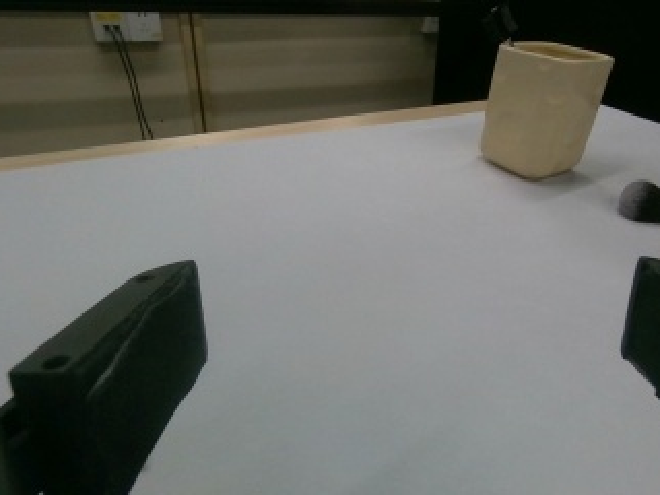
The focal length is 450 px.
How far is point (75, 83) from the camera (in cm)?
121.9
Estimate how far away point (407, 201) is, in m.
0.368
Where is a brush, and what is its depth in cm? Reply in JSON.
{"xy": [646, 203], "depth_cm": 36.0}
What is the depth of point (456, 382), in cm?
21.5
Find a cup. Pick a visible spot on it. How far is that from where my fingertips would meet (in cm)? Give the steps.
Where the fingertips would meet: pixel (408, 277), depth: about 11.4 cm
Cup: pixel (549, 79), depth: about 36.9 cm
Ahead = object depth - fingertip depth = 36.9 - 11.4 = 25.5 cm
Right of the fingertips: about 13.9 cm
Down from the fingertips: about -14.7 cm
Distance = sqrt(ahead^2 + right^2 + down^2) = sqrt(25.5^2 + 13.9^2 + (-14.7)^2) = 32.6 cm
